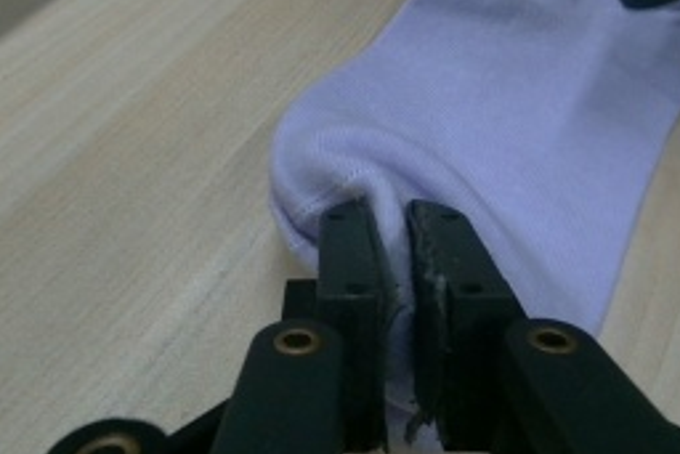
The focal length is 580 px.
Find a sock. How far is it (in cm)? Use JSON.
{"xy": [500, 110], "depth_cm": 15.6}
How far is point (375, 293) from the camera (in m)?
0.076
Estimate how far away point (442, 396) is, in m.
0.077
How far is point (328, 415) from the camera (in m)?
0.057
